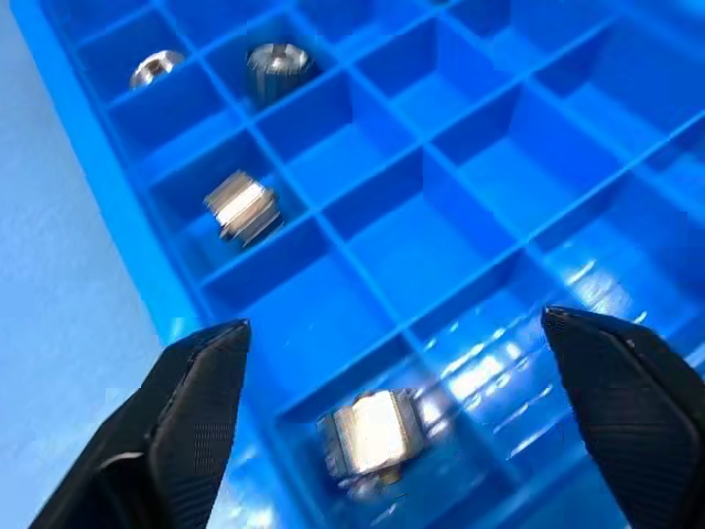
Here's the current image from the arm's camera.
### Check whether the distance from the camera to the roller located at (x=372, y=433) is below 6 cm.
Nope.

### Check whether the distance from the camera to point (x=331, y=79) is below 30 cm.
Yep.

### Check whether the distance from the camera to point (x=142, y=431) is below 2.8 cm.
Nope.

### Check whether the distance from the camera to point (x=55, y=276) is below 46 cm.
Yep.

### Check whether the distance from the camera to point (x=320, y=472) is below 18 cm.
Yep.

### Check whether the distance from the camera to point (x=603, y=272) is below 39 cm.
Yep.

